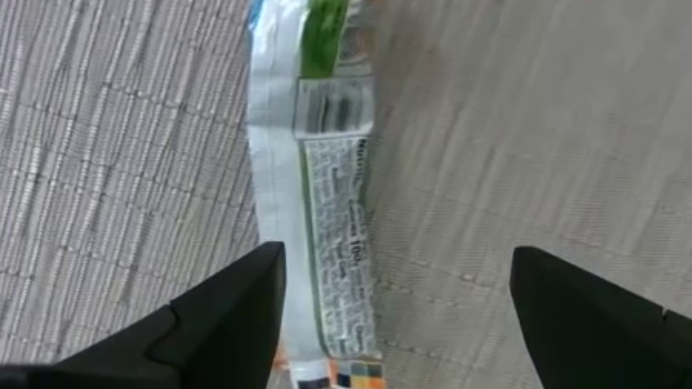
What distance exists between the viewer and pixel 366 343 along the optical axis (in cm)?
16.9

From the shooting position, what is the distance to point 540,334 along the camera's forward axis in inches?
3.66

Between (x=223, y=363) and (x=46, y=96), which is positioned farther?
(x=46, y=96)

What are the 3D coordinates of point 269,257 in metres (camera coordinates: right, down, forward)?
(-0.015, 0.012, 0.098)

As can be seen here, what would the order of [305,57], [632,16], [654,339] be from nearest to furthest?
[654,339] → [305,57] → [632,16]

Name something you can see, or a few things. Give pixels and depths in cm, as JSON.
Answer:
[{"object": "lone green-and-white wrapped granola bar", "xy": [317, 165], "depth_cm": 15.6}]

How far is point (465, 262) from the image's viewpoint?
181 mm

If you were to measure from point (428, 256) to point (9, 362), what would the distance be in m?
0.154

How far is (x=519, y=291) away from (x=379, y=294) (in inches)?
3.30

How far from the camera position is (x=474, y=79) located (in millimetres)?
165

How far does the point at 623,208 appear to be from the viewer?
17.8 centimetres

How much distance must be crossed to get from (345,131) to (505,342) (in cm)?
10.3

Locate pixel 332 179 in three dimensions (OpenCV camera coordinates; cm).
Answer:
(-0.4, -0.5, 15.9)

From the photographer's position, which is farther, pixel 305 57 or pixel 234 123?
pixel 234 123

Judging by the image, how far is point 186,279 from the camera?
0.178 m

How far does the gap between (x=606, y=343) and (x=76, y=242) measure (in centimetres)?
16.5

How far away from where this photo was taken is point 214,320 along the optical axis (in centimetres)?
7.0

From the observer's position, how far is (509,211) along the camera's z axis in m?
0.176
